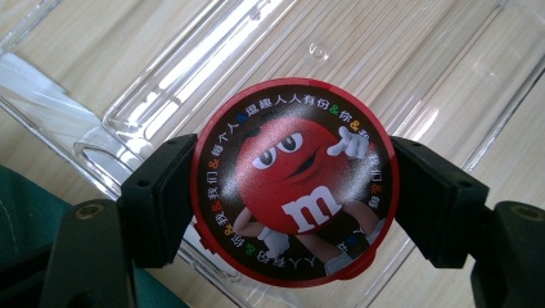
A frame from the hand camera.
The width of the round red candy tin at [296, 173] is 0.06 m.
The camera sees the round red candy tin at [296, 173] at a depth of 0.08 m.
